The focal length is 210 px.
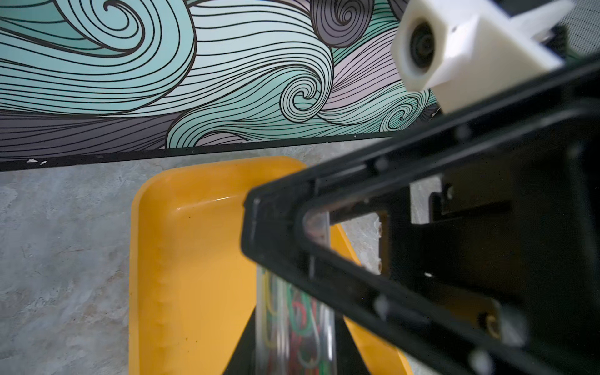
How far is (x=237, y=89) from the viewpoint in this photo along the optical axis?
0.39 m

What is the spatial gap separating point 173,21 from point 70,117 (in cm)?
20.9

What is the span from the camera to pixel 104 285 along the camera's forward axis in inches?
10.11

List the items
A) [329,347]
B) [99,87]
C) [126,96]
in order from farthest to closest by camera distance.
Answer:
[126,96] → [99,87] → [329,347]

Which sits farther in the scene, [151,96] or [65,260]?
[151,96]

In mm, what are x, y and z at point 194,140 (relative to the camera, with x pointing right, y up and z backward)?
(-204, 96, -423)

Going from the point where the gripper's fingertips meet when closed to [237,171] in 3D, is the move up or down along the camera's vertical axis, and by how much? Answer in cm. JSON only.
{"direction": "up", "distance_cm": 8.0}

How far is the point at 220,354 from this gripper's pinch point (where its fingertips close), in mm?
218

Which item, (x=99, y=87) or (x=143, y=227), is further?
(x=99, y=87)

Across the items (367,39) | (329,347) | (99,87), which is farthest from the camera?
(367,39)

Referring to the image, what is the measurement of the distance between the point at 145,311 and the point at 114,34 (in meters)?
0.32

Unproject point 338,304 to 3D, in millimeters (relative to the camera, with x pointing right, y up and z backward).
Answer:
(9, -23, -45)

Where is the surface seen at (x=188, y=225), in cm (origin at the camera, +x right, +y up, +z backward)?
(-16.3, -4.8, -32.0)

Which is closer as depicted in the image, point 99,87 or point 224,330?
point 224,330

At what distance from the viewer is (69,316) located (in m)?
0.23

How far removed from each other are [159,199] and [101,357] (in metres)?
0.17

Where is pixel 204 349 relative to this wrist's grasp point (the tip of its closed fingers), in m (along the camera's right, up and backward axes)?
(-0.107, -0.123, -0.151)

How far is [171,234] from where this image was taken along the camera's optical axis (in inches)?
12.05

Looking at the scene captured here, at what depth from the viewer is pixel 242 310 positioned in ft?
0.90

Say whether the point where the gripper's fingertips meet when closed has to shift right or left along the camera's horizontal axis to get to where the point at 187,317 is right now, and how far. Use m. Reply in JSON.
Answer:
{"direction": "left", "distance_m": 0.134}

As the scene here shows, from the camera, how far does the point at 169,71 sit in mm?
324

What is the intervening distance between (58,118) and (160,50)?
180mm

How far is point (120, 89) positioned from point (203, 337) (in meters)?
0.35

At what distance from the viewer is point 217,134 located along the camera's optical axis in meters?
0.43

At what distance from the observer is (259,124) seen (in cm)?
45.7

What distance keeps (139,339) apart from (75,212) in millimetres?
223

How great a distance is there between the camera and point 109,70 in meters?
0.29
